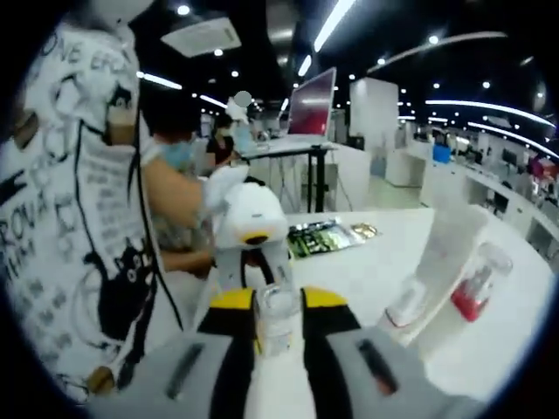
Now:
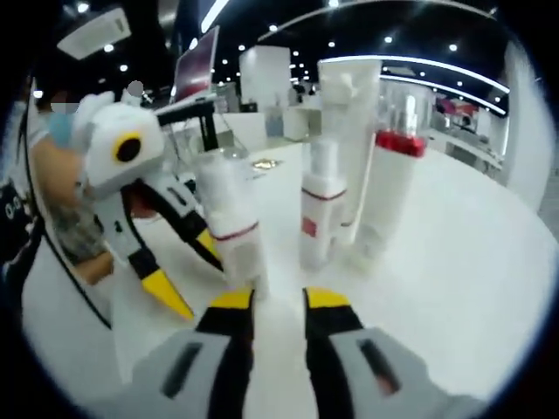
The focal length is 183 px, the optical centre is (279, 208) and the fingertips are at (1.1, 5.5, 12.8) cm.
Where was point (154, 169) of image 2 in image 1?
[270, 246]
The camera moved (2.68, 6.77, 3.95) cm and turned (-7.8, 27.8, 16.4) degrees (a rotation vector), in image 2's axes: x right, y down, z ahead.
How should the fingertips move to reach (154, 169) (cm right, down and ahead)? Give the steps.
Match in image 1: (270, 246)
Lens distortion: too large to triangulate
Depth ≈ 14.5 cm
Right of the camera ≈ -12.3 cm
Down from the camera ≈ -3.8 cm
From the fingertips = (right, down, depth) - fingertips = (-12.3, -3.8, 14.5) - (1.1, 5.5, 12.8) = (-13.4, -9.3, 1.7) cm
Between the fingers? no
